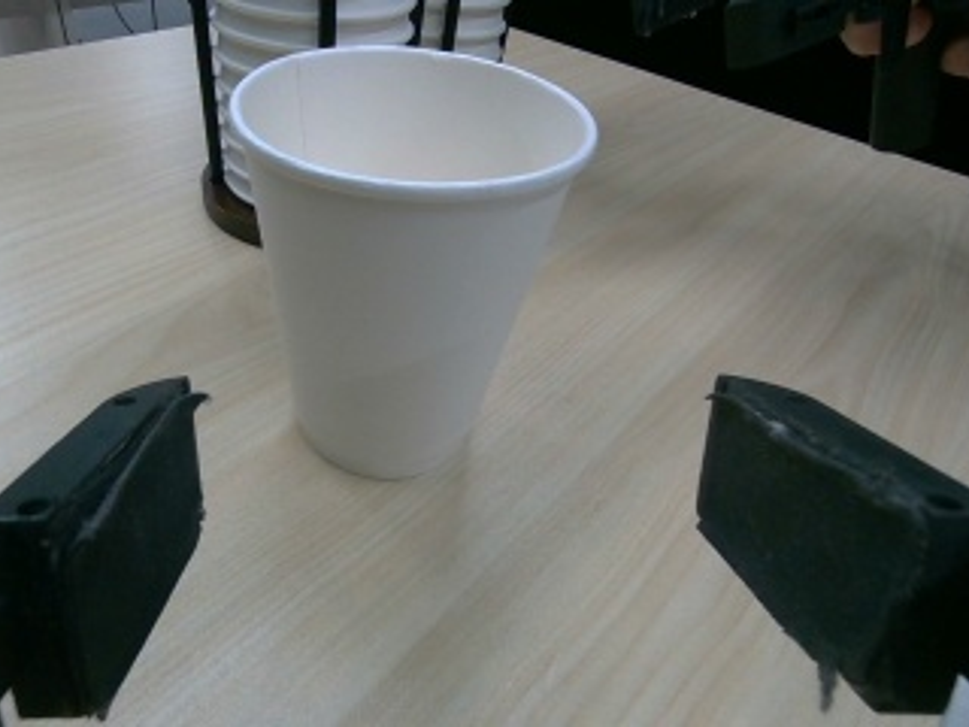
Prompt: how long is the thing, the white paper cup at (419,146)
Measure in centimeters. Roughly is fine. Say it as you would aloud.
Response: eleven centimetres

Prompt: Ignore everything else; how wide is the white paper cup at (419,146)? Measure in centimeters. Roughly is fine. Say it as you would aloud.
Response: seven centimetres

